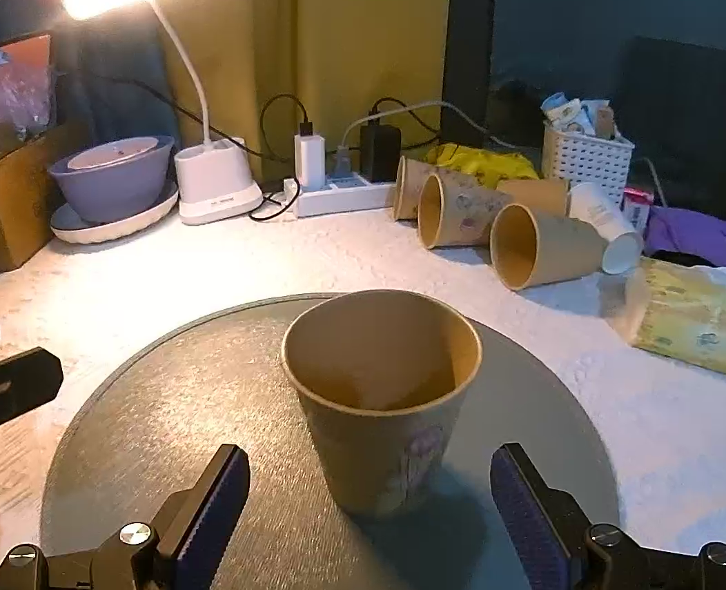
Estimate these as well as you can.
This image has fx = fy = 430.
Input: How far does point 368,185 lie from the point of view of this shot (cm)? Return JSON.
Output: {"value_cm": 49.3}
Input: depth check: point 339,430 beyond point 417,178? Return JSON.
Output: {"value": false}
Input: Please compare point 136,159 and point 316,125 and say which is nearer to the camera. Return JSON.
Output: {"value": "point 136,159"}
